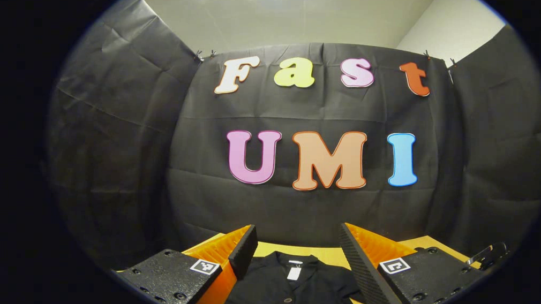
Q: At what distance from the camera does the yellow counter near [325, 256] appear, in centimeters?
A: Roughly 56 cm.
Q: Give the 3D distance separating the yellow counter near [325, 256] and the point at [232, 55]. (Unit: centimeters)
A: I'd say 147 cm.
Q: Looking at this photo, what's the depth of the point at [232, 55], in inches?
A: About 41 in from the camera.
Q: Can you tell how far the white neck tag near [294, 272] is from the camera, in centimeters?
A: About 42 cm from the camera.
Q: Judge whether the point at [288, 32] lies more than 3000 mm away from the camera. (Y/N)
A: N
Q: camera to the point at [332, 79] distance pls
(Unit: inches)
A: The point at [332, 79] sits about 29 in away.
